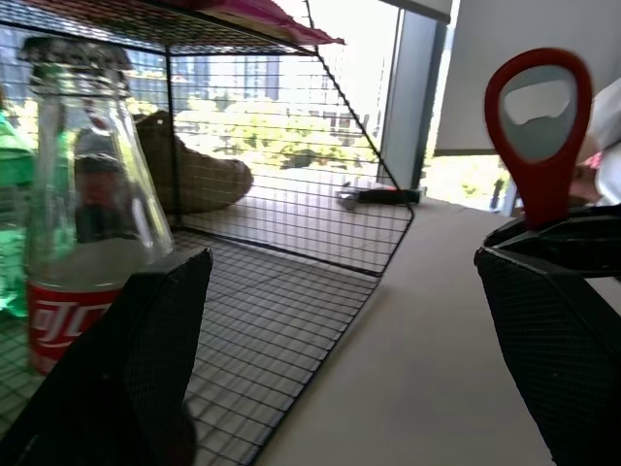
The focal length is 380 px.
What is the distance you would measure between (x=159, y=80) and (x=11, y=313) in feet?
0.92

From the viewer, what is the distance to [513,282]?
0.273ft

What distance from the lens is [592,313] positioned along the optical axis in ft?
0.21

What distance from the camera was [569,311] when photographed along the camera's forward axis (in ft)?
0.22

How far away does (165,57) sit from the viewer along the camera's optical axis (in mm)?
419

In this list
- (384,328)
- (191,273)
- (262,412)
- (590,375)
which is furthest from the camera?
(384,328)

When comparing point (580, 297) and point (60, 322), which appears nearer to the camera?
point (580, 297)

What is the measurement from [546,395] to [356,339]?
20.8 centimetres

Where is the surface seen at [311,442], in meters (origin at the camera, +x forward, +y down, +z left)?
(0.189, 0.105, 0.000)

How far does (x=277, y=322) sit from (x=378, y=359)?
7.9cm

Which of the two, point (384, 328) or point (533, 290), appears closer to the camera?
point (533, 290)

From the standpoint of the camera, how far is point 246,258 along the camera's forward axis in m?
0.39

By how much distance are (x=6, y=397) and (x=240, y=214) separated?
35.0cm

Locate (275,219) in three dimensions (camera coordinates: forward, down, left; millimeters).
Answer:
(506, -16, 48)

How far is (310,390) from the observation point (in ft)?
0.72

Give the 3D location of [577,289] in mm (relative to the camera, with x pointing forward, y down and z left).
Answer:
(70, 11, -49)

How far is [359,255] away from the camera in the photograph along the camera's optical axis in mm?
414

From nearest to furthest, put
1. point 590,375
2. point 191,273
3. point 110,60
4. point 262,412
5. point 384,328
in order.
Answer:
point 590,375
point 191,273
point 110,60
point 262,412
point 384,328

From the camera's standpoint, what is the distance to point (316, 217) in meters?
0.52

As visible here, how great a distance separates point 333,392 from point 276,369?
0.04 m

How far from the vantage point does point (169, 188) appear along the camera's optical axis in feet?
1.48

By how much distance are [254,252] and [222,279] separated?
67 mm

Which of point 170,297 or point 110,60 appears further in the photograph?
point 110,60
